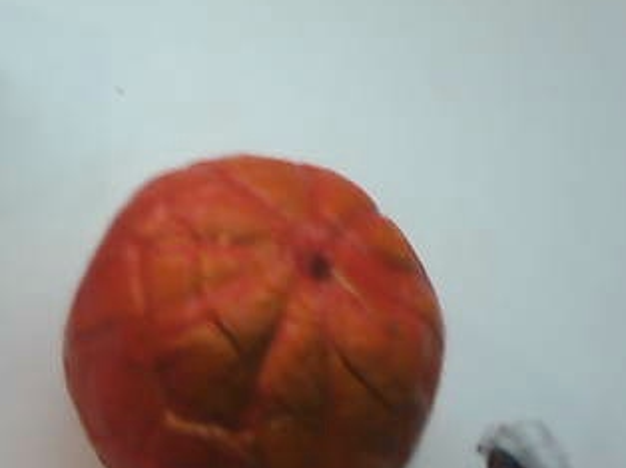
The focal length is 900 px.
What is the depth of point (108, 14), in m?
0.262
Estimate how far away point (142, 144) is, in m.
0.241
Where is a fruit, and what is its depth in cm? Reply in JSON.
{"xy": [254, 331], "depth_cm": 14.5}
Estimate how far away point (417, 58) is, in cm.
26.4
